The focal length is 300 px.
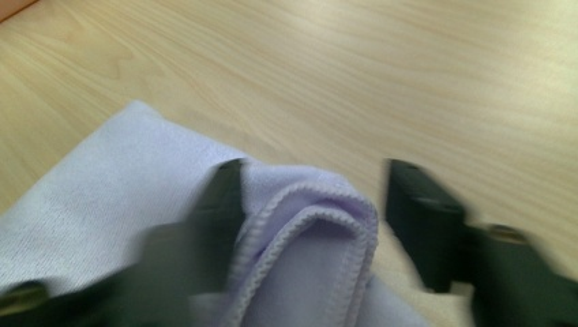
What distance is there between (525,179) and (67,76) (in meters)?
0.324

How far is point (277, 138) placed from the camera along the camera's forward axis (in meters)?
0.186

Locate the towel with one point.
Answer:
(137,177)

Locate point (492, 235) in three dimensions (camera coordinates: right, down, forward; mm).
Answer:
(46, 16, 66)

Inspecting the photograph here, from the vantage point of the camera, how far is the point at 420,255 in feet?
0.252

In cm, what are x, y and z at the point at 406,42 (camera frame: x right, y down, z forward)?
(8.7, -8.9, 21.5)

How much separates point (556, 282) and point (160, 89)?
0.231 meters

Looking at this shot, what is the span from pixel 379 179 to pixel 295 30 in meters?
0.141

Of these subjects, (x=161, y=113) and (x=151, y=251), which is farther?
(x=161, y=113)

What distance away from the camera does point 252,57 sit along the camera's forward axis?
22.4 centimetres

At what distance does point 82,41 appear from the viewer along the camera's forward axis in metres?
0.257

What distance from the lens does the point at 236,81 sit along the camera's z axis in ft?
0.702

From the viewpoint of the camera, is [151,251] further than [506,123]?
No

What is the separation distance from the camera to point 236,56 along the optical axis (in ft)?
0.743

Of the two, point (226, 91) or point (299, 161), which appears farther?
point (226, 91)

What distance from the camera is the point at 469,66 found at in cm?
19.9

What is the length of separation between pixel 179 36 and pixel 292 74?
0.109 metres

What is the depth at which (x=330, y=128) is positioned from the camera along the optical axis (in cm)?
18.5
